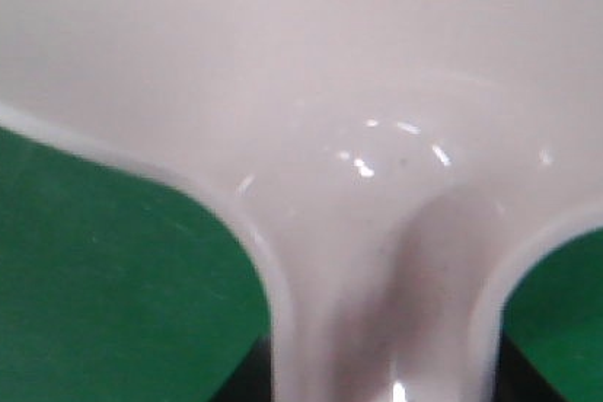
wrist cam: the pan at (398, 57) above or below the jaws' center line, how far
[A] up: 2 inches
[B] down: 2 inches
[A]
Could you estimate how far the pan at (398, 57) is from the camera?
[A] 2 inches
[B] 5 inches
[B]
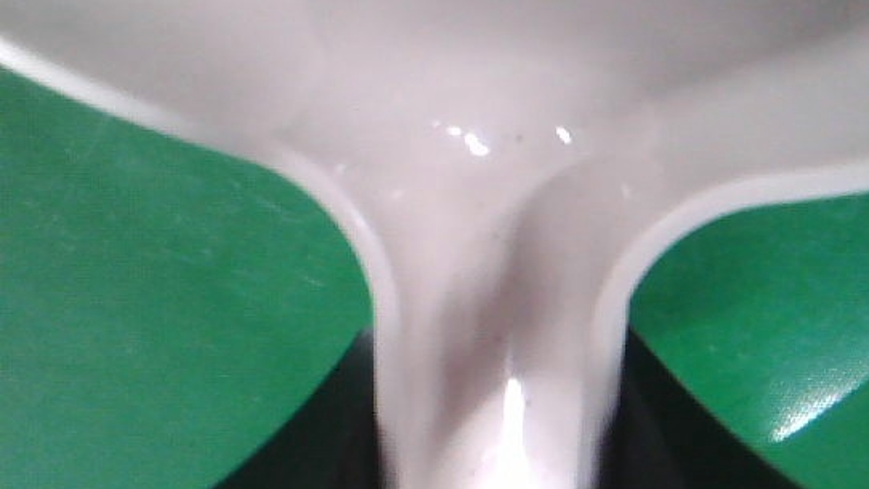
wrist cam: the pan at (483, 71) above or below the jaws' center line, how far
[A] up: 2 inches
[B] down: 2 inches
[A]
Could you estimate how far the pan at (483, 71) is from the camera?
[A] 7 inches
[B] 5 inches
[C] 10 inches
[B]
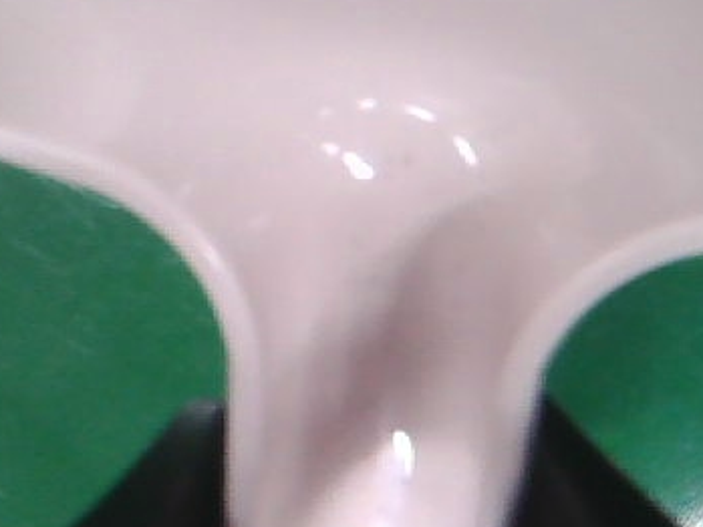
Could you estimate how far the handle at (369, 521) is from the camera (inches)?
4 inches.
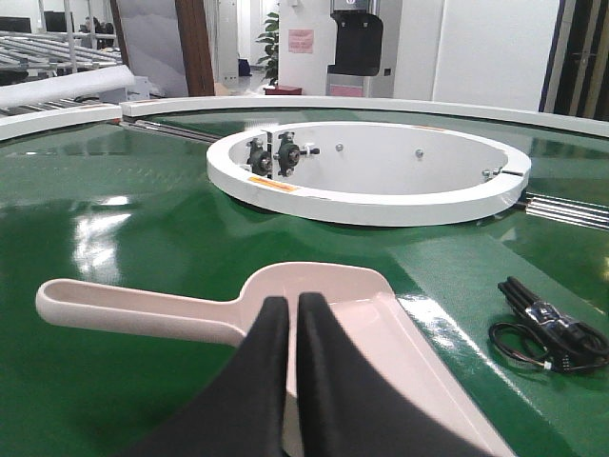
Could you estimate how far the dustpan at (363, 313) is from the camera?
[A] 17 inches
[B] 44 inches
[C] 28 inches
[A]
